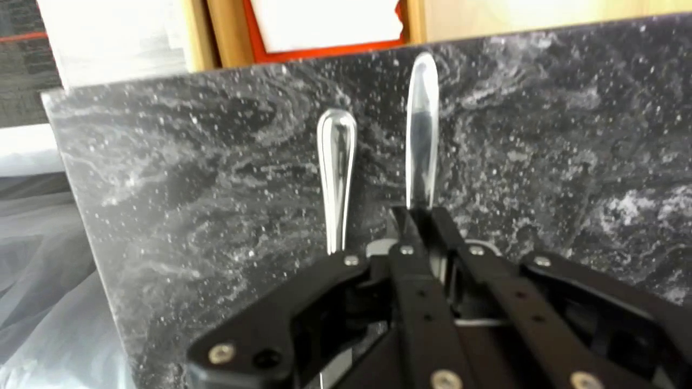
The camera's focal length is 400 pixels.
Query: Would the spot at pixel [379, 373] be more than 0.05 m from the camera in this shot?
Result: Yes.
Query: depth of the spot at pixel [22, 98]
[meters] Just the number.
Result: 1.069
Query: Give me the depth of the spot at pixel [361, 106]. [meters] Just the number.
Result: 0.213
Query: depth check: the spot at pixel [119, 351] beyond the spot at pixel [387, 127]?
Result: Yes.
Query: What depth would a depth sensor at the camera report for the spot at pixel [473, 68]? [meters] Just the number.
Result: 0.207
Query: Estimate the distance from the camera to the spot at pixel [513, 117]. [meters] Just the number.
Result: 0.214
Query: Straight-line distance, the spot at pixel [473, 68] to the spot at pixel [513, 117]? [meters] Just the number.
Result: 0.035
